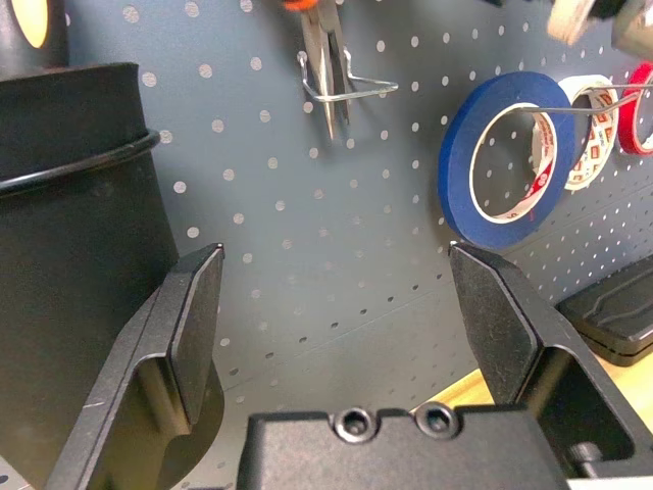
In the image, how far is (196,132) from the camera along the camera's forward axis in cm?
19.5

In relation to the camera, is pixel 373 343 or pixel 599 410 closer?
pixel 599 410

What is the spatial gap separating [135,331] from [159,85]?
137mm

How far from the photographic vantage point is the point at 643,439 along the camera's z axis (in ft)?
0.22

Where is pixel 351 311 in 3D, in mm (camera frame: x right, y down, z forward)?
(18, 47, 291)

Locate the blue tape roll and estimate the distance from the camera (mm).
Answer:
(511, 148), 314 mm

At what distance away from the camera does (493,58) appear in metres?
0.28

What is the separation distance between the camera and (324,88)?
211 mm

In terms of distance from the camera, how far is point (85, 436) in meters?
0.06

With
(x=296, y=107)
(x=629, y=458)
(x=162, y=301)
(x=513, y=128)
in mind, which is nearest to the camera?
(x=629, y=458)

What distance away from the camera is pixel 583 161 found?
1.205ft

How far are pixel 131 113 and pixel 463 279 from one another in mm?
104

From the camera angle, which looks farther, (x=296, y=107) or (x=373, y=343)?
(x=373, y=343)

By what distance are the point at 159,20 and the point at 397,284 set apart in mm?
223

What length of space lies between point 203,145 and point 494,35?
0.696 feet

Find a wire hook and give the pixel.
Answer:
(357, 95)

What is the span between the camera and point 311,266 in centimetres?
25.9

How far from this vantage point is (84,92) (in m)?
0.09

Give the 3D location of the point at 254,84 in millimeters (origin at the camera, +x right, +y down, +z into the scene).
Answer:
(-36, -82, 201)
